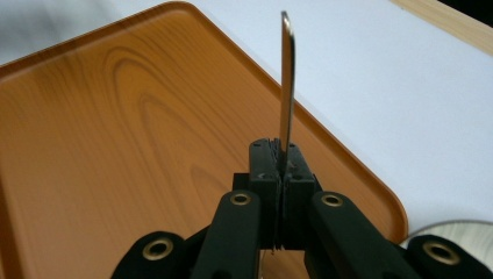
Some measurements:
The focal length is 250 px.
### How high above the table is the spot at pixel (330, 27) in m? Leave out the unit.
0.000

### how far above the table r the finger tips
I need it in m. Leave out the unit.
0.108

